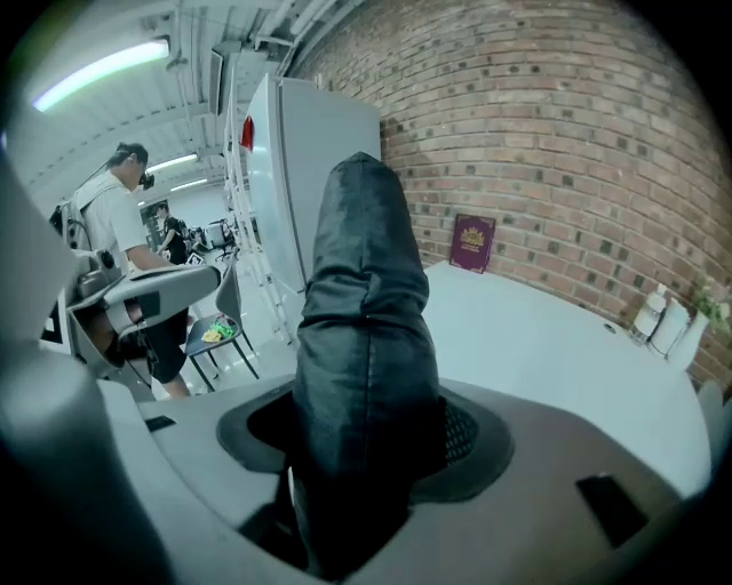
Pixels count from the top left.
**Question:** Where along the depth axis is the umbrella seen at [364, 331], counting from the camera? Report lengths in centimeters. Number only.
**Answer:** 7.6

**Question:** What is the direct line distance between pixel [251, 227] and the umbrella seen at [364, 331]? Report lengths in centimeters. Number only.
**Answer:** 118.4

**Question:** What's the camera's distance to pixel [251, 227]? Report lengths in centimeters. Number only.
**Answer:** 93.3

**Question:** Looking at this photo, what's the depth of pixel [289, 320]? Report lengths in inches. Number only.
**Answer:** 44.9

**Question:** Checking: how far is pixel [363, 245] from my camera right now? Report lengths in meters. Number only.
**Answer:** 0.091

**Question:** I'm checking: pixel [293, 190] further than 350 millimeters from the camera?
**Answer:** yes

